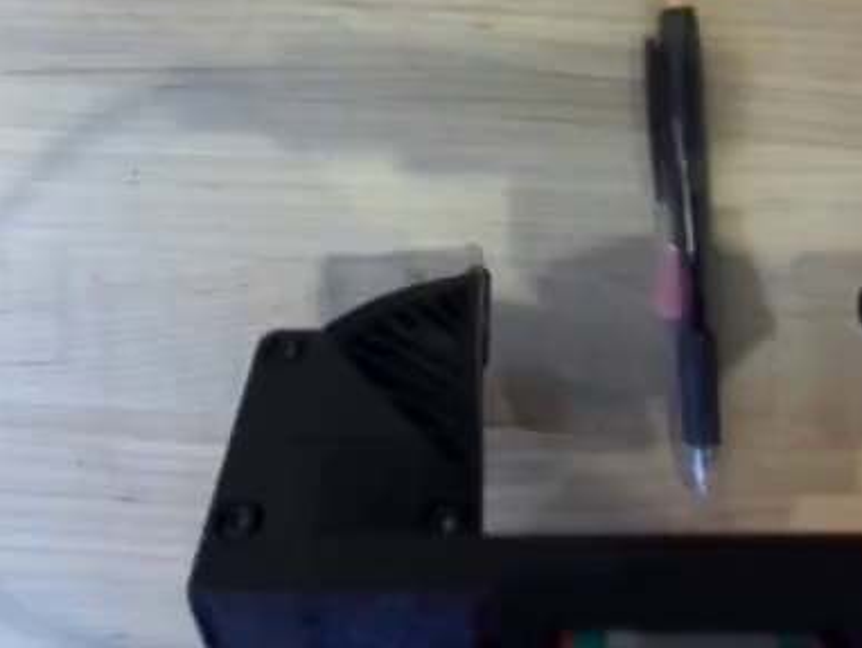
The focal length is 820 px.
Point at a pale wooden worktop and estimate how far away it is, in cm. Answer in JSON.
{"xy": [118, 104], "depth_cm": 23.3}
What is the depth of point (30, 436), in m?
0.233
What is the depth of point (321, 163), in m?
0.239
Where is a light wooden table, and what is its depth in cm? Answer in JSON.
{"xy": [53, 104], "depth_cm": 23.1}
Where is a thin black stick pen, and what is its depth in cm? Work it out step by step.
Location: (678, 242)
Edge pixels: (668, 3), (700, 492)
Size in the image = sqrt((700 - 668)^2 + (492 - 3)^2) = 490 px
Actual size: about 14.6 cm
Depth = focal length * actual size / size in the image = 820 * 14.6 / 490 = 24.4 cm
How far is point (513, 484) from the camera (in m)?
0.246
